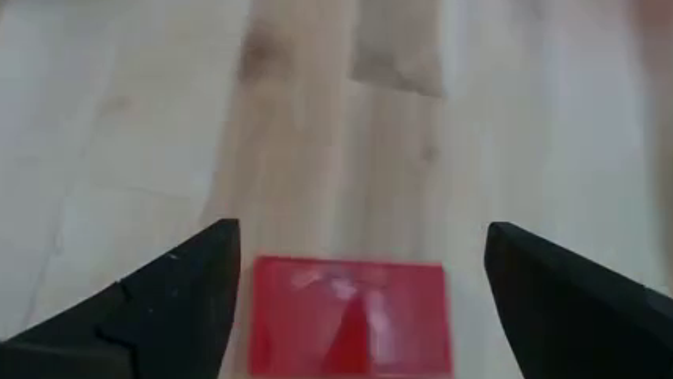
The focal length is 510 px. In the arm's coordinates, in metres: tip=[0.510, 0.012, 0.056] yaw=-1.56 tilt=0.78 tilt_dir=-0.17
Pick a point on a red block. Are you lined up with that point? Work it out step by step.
Red block: at (349, 318)
Where the gripper would land if lowered straight down: (320, 282)
Error right in the picture ≈ 0.009 m
Error up in the picture ≈ -0.011 m
Picture right, in the arm's axes = (cos(yaw), sin(yaw)) = (cos(-1.56), sin(-1.56)) = (0.011, -1.000)
Picture up, in the arm's axes = (-sin(yaw), cos(yaw)) = (1.000, 0.011)
Move = error right · picture right + error up · picture up = 0.009 · (0.011, -1.000) + (-0.011) · (1.000, 0.011) = (-0.011, -0.009) m
Target = tip + move = (0.510, 0.012) + (-0.011, -0.009) = (0.499, 0.003) m
Length of the move = √((-0.011)² + (-0.009)²) = 0.014 m
Lined up (within 0.02 m)? 0.014 < 0.02, so yes
